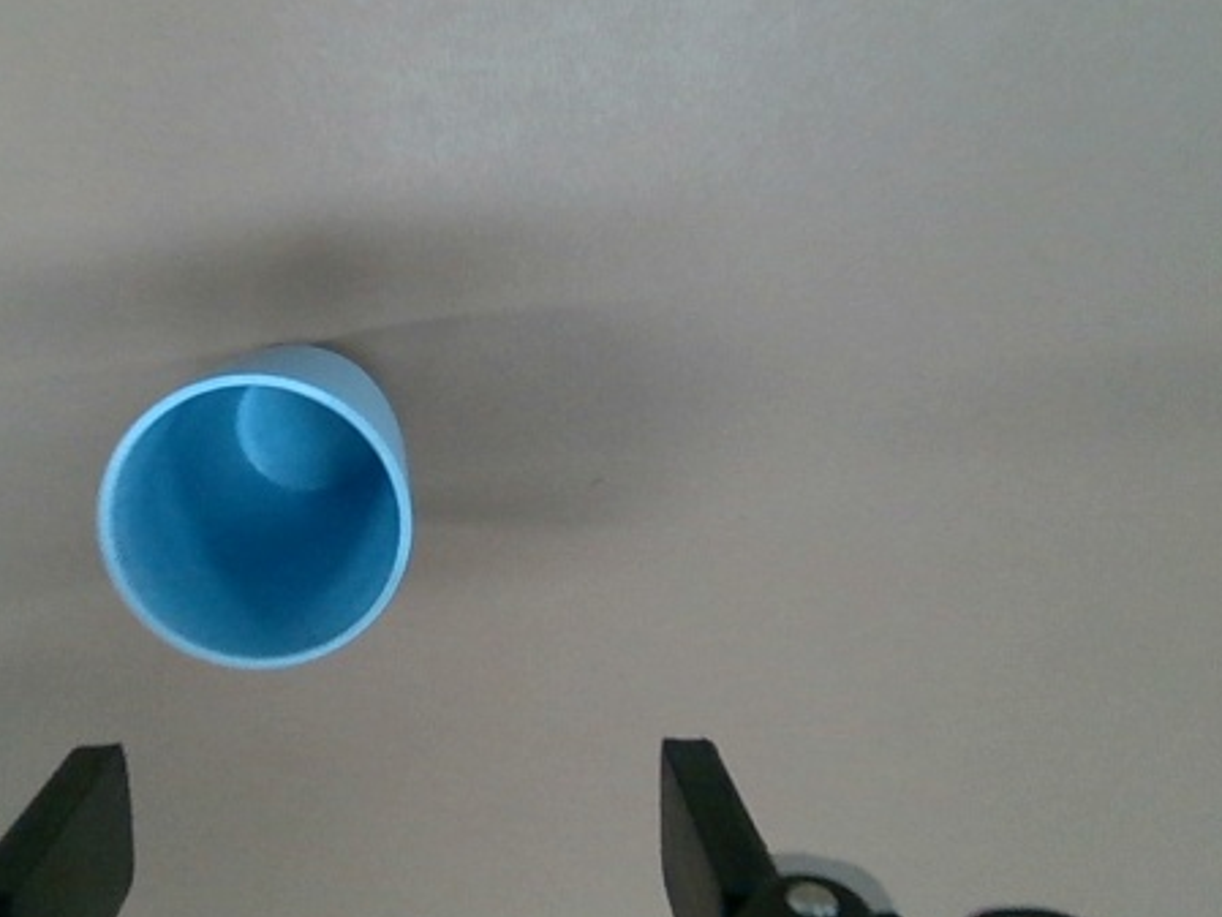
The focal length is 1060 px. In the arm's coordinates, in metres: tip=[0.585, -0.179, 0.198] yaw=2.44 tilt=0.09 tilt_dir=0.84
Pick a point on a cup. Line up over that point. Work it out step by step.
Cup: pixel (254, 496)
Going straight down, the gripper lands at: (428, 443)
Offset right in the image ≈ -0.058 m
Offset up in the image ≈ -0.015 m
Image right, in the arm's axes = (cos(yaw), sin(yaw)) = (cos(2.44), sin(2.44)) = (-0.764, 0.645)
Image up, in the arm's axes = (-sin(yaw), cos(yaw)) = (-0.645, -0.764)
Move = offset right × image right + offset up × image up = -0.058 × (-0.764, 0.645) + (-0.015) × (-0.645, -0.764) = (0.054, -0.026) m
Goal = tip + move = (0.585, -0.179) + (0.054, -0.026) = (0.639, -0.205) m
Distance to move = √(0.054² + (-0.026)²) = 0.060 m
Lined up before moving (within 0.02 m)? 0.060 ≥ 0.02, so no
